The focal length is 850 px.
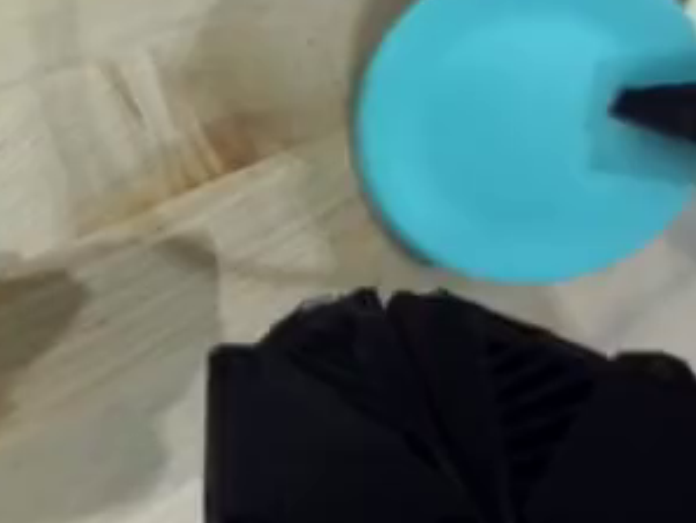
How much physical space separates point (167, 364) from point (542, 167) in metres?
0.15

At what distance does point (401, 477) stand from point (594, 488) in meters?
0.03

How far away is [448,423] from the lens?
0.529ft

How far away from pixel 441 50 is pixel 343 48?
3.3cm

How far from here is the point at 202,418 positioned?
27.8 centimetres

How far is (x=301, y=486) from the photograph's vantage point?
0.444 ft

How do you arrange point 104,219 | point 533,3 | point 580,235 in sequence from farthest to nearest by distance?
1. point 580,235
2. point 533,3
3. point 104,219

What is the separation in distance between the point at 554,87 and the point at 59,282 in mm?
184

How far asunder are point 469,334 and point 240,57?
0.435ft

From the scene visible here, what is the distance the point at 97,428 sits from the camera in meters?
0.25

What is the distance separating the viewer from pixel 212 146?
0.27 metres

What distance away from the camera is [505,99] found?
31.3cm

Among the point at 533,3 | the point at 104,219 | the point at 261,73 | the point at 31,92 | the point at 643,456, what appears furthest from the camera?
the point at 533,3

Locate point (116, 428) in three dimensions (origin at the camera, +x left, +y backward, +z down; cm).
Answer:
(7.1, -25.4, 5.1)

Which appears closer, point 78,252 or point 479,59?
point 78,252

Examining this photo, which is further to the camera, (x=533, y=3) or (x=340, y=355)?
(x=533, y=3)

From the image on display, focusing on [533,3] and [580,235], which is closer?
[533,3]

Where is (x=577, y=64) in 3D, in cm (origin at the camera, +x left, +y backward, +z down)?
(-7.7, -31.3, -6.8)

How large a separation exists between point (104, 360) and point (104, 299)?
19mm

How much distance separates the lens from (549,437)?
0.513 ft

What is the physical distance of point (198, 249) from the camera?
10.55 inches

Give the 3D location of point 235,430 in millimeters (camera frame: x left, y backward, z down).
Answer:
(19, -145, 29)

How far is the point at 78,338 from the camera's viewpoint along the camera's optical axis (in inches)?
9.48
